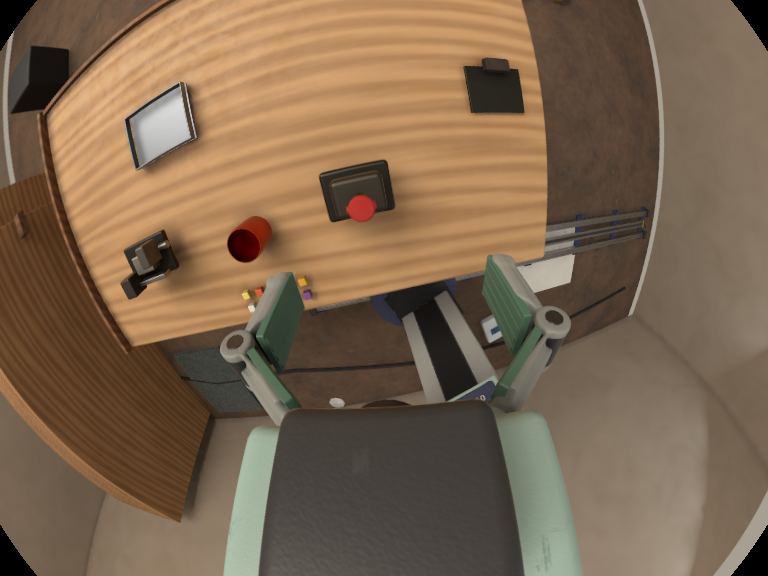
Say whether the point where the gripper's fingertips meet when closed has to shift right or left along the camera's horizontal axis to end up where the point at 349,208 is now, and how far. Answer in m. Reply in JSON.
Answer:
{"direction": "left", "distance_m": 0.049}

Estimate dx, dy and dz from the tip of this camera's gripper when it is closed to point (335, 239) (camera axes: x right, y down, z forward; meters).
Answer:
(-0.110, -0.104, 0.450)

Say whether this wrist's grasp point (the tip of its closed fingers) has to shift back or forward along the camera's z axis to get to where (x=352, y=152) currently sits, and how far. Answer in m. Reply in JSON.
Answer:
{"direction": "forward", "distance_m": 0.363}

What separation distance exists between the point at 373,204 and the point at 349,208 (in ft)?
0.105

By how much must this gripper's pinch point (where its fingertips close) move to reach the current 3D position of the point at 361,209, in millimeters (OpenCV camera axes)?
(-33, -99, 209)

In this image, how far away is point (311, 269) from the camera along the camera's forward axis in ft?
2.015

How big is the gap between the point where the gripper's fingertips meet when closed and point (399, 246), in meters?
0.487

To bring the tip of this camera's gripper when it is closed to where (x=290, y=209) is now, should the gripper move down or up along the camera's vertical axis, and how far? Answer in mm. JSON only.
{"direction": "up", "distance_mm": 164}

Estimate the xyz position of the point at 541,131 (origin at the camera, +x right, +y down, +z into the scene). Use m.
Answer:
(0.380, -0.377, 0.503)

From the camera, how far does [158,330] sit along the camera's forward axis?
637 millimetres

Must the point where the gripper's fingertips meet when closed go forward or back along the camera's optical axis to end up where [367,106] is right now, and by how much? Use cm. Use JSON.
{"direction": "forward", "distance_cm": 31.8}

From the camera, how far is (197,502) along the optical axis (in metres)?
1.283

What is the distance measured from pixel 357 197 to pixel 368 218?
0.105 feet

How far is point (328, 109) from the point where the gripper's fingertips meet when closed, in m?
0.481

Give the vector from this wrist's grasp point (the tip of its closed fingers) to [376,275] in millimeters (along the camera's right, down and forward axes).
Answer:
(-21, -26, 507)

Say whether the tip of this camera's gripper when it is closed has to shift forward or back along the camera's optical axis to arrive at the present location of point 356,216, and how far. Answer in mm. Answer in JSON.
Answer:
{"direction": "forward", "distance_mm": 213}

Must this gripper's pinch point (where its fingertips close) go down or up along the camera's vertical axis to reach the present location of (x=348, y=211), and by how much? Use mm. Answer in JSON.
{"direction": "up", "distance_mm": 97}

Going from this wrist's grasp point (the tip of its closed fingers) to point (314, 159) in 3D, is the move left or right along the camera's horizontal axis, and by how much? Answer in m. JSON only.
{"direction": "left", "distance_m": 0.144}

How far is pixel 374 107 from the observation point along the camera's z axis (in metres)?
0.457

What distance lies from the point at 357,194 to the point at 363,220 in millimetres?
83
